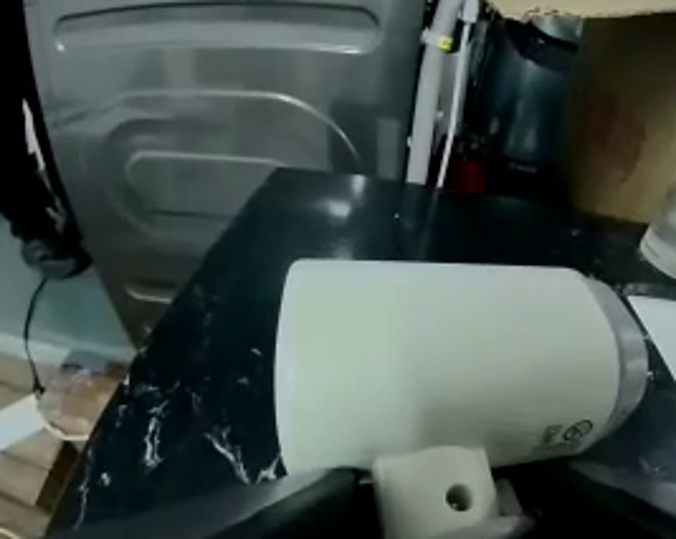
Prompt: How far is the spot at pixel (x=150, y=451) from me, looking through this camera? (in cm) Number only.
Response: 14.4

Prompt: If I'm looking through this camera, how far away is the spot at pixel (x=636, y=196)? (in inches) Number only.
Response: 15.4

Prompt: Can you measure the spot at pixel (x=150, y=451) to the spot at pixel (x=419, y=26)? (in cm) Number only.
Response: 41.2

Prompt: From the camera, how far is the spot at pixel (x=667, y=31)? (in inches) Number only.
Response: 11.9

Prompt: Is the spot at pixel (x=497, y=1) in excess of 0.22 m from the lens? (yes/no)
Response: Yes.

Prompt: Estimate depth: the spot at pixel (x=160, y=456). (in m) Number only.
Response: 0.143

